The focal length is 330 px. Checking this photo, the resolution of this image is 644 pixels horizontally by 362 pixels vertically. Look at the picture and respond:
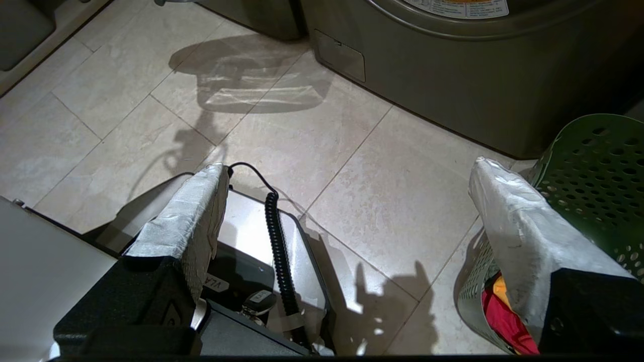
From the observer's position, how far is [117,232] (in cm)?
63.2

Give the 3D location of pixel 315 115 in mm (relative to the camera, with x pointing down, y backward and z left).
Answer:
(-195, -940, 20)

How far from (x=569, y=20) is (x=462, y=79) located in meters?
0.22

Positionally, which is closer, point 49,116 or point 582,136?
point 582,136

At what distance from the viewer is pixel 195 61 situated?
1.09 meters

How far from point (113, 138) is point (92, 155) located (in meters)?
0.08

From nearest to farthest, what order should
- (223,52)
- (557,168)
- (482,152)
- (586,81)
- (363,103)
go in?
(586,81) < (557,168) < (482,152) < (363,103) < (223,52)

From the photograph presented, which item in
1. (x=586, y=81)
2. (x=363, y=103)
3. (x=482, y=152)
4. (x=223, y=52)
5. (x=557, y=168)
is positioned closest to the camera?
(x=586, y=81)

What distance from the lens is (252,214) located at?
577 mm

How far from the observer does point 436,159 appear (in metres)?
0.83

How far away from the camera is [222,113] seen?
996mm

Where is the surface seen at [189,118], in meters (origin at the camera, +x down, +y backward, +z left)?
(-0.202, -1.010, 0.418)

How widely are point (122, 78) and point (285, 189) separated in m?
0.76

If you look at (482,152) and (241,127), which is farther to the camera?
(241,127)

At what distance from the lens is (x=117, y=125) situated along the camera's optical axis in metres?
1.05

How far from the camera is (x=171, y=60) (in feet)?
3.65

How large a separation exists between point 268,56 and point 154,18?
0.53 m

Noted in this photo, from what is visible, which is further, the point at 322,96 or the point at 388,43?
the point at 322,96

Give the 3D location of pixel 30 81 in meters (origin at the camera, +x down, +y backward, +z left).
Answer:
(-0.379, -1.197, 1.095)

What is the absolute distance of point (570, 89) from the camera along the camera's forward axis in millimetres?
529

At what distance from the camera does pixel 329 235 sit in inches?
31.87

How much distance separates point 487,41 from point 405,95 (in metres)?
0.29

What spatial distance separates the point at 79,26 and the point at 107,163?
2.178ft
